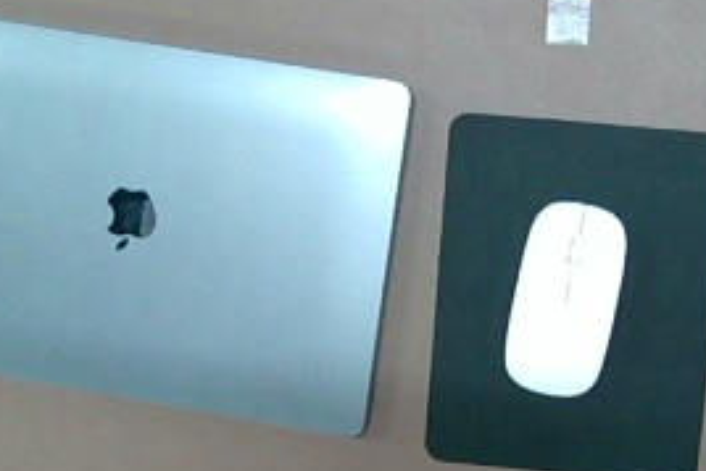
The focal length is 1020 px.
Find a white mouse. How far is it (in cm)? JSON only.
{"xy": [578, 243], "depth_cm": 59.3}
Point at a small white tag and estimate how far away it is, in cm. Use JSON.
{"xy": [567, 6], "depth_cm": 57.7}
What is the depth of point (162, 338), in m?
0.61
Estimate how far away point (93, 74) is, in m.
0.59
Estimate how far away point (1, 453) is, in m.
0.63
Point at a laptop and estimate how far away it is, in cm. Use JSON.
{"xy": [138, 219], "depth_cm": 59.7}
